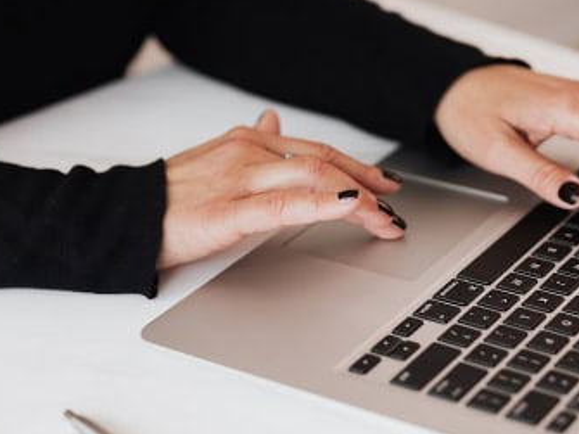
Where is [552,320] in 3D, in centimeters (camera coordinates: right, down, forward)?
(14, 6, 78)

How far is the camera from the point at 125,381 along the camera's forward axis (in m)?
0.76

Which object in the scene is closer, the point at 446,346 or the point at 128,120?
the point at 446,346

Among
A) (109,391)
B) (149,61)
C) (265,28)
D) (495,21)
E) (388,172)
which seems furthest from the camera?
(495,21)

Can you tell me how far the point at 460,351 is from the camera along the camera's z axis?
2.46 feet

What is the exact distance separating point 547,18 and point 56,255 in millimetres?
2186

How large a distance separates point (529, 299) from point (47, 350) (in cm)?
27

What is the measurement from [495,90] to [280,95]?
0.62 ft

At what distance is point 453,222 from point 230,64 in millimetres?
315

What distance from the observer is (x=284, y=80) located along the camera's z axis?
44.5 inches

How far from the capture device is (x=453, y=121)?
1.03 m

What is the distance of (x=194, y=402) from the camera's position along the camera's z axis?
2.43 ft

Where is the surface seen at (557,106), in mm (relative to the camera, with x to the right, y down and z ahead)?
(182, -75, 973)

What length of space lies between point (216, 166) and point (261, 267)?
7 cm

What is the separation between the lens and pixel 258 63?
1146 millimetres

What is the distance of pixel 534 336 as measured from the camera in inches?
30.0

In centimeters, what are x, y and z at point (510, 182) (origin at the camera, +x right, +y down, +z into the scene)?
(15, -2, 98)

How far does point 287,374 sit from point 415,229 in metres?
0.19

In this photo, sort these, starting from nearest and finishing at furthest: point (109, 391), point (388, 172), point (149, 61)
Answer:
point (109, 391), point (388, 172), point (149, 61)

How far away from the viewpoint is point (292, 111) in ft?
3.71

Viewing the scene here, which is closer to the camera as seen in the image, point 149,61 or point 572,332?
point 572,332

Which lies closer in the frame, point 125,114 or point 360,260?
point 360,260

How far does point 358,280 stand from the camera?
2.74 ft
